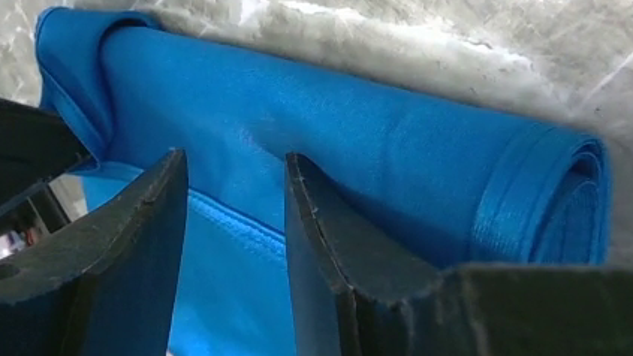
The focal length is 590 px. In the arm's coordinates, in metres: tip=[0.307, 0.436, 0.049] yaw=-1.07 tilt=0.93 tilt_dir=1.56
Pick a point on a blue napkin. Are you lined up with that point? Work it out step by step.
Blue napkin: pixel (463, 181)
Where the gripper would land if it went straight down: (256, 157)
Gap right in the picture ≈ 0.056 m
Gap up in the picture ≈ 0.021 m (measured in the arm's xy plane; from this camera angle, the point appears below the landing spot)
Picture right, in the arm's axes = (cos(yaw), sin(yaw)) = (cos(-1.07), sin(-1.07)) = (0.480, -0.877)
Picture up, in the arm's axes = (-sin(yaw), cos(yaw)) = (0.877, 0.480)
Move = gap right * picture right + gap up * picture up = 0.056 * (0.480, -0.877) + 0.021 * (0.877, 0.480) = (0.045, -0.039) m
Goal = tip + move = (0.307, 0.436) + (0.045, -0.039) = (0.352, 0.397) m
Length of the move = sqrt(0.045^2 + (-0.039)^2) = 0.060 m
Lined up (within 0.02 m)? 0.060 >= 0.02, so no
